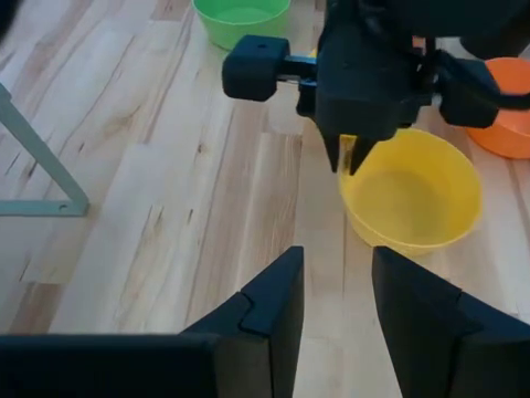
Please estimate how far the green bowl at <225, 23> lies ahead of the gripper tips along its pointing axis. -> 35.7 centimeters
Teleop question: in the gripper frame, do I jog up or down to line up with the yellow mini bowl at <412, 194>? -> down
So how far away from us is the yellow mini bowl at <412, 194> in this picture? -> 34.2 centimeters
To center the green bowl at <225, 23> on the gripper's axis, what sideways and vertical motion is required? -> left by 10.6 centimeters / up by 10.9 centimeters
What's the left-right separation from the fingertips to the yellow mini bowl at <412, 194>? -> right by 8.8 centimeters
